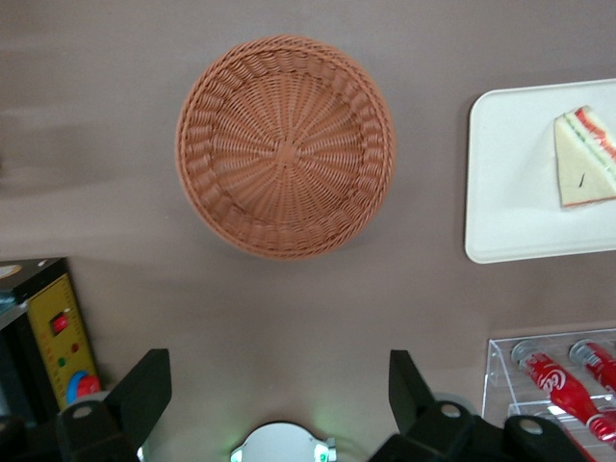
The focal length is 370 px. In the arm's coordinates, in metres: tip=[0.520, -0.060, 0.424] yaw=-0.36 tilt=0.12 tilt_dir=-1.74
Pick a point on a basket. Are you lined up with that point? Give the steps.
Basket: at (285, 141)
Going straight down, the gripper lands at: (294, 193)
Offset right in the image ≈ -0.011 m
Offset up in the image ≈ 0.075 m
Image right, in the arm's axes = (cos(yaw), sin(yaw)) = (cos(-0.36), sin(-0.36)) = (0.936, -0.352)
Image up, in the arm's axes = (-sin(yaw), cos(yaw)) = (0.352, 0.936)
Move = offset right × image right + offset up × image up = -0.011 × (0.936, -0.352) + 0.075 × (0.352, 0.936) = (0.016, 0.074) m
New position = tip + move = (0.520, -0.060) + (0.016, 0.074) = (0.536, 0.014) m
Length of the move = √(0.016² + 0.074²) = 0.076 m
Lined up (within 0.02 m)? 0.076 ≥ 0.02, so no
